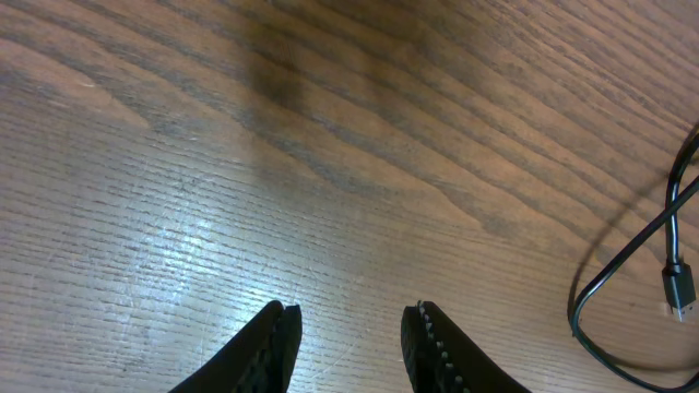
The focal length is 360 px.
- tool tip to the small plug seen at [678, 282] along axis: 107 millimeters.
- sideways move to the small plug seen at [678, 282]: Right by 208 millimeters.
